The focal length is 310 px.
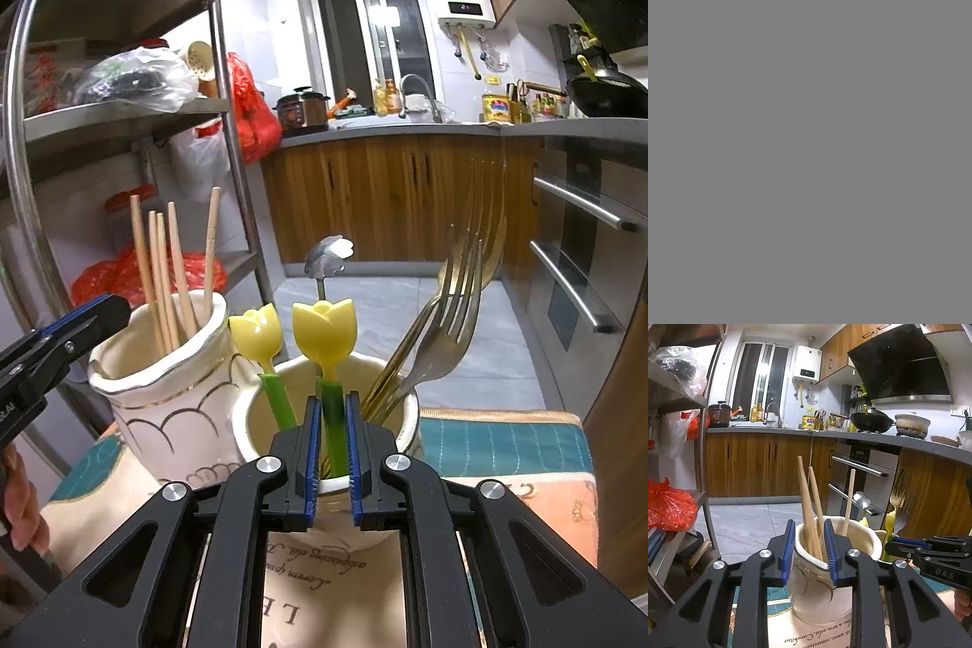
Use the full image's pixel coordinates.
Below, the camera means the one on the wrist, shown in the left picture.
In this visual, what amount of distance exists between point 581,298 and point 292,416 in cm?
68.3

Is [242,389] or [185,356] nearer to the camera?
[185,356]

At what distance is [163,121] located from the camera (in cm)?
50.3

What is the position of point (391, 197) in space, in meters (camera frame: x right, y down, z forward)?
(0.312, -0.607, 1.352)

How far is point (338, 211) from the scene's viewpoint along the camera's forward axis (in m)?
1.473

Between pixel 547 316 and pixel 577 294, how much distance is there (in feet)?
0.870

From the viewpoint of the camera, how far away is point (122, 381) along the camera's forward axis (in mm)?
104

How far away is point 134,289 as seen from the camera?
0.491 meters

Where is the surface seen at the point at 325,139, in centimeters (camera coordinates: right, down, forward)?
(-0.3, -87.6, 127.1)

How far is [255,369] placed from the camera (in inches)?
6.27

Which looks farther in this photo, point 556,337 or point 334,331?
point 556,337

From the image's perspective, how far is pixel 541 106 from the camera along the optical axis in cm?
95.6

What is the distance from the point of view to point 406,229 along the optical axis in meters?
1.417

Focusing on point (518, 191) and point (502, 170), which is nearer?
point (518, 191)

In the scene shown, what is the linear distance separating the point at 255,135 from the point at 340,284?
86.7 cm

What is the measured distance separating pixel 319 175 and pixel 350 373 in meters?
1.452

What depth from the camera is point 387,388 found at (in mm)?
134
